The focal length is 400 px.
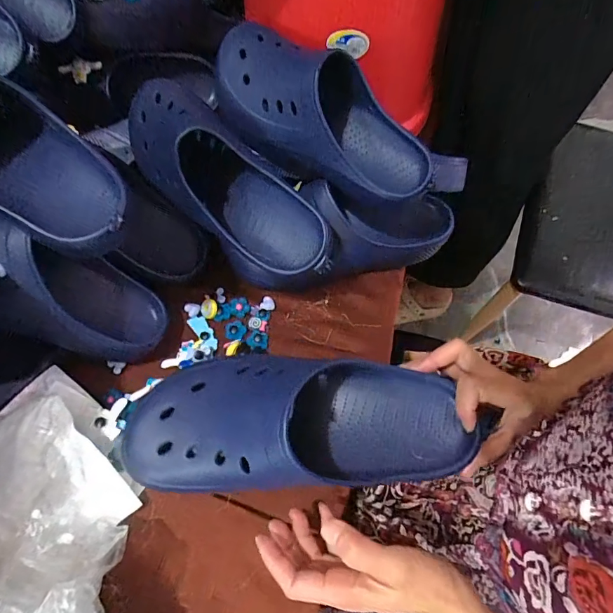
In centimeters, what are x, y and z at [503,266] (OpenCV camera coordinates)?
(59.8, -12.0, 123.0)

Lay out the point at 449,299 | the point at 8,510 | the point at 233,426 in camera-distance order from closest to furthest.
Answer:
the point at 233,426 → the point at 8,510 → the point at 449,299

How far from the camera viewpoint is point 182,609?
0.374m

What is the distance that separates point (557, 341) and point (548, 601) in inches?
42.74

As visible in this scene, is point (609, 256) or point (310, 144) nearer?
point (310, 144)

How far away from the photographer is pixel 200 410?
34.5cm

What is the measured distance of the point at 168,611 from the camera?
372 millimetres

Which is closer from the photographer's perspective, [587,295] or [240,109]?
[240,109]

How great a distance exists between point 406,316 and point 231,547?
879 mm

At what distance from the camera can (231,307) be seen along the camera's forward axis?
505mm

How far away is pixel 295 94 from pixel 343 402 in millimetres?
310

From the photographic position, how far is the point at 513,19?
0.514 meters

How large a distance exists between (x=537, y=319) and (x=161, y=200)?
43.84 inches

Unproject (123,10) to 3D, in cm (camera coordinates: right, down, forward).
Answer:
(-25.7, -41.5, 56.7)

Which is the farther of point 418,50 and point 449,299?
point 449,299

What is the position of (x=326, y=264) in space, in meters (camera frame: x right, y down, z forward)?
(0.021, -0.044, 0.426)

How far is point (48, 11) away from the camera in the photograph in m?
0.487

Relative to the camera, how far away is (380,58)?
1.973 ft

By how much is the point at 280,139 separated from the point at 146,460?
0.343 m

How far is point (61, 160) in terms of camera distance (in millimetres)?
354

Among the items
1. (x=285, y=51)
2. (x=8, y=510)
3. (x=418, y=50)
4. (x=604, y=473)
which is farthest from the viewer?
(x=418, y=50)

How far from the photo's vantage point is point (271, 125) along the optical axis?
43.7cm

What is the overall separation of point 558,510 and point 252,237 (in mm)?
367
